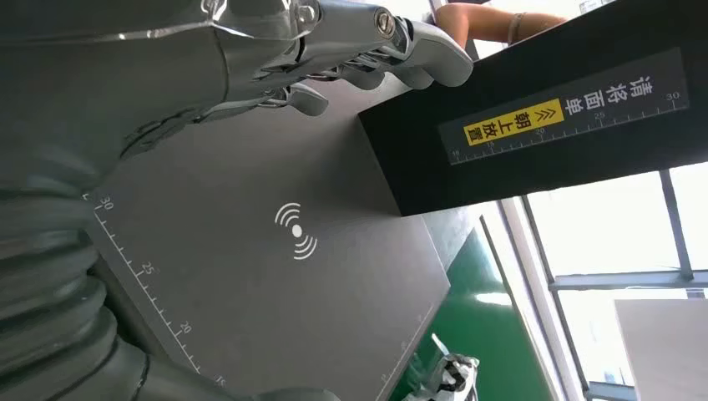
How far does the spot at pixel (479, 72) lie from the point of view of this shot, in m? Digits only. 0.368
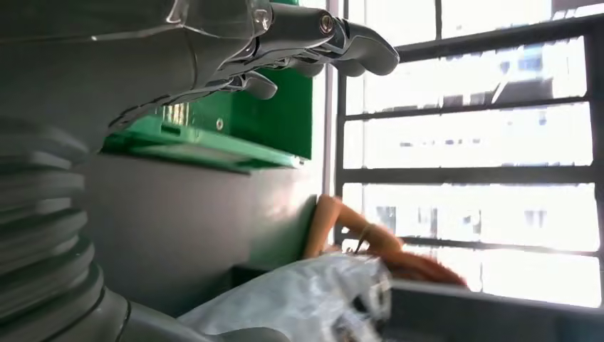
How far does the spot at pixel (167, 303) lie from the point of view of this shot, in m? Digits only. 0.379
